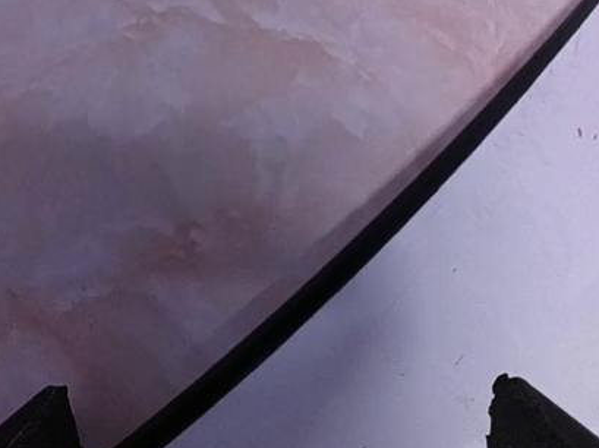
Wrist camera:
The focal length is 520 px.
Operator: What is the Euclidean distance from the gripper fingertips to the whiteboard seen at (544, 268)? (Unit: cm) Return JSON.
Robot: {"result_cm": 10.0}
